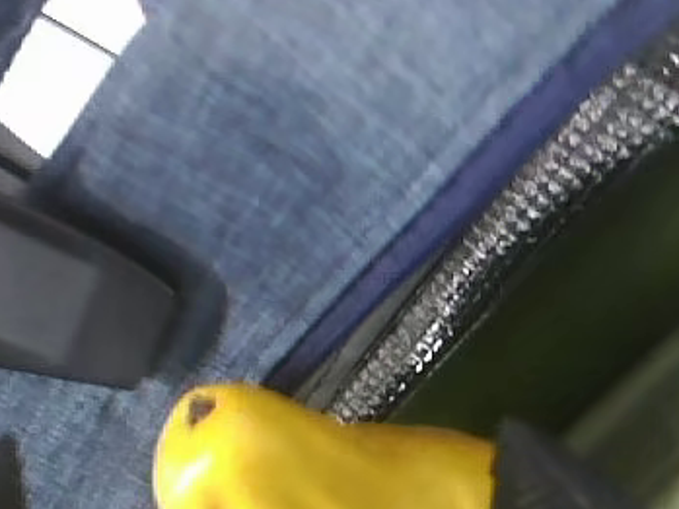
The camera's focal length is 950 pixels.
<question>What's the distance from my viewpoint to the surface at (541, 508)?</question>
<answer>roughly 10.1 centimetres</answer>
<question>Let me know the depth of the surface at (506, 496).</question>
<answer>roughly 11.2 centimetres</answer>
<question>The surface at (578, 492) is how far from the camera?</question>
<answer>roughly 9.9 centimetres</answer>
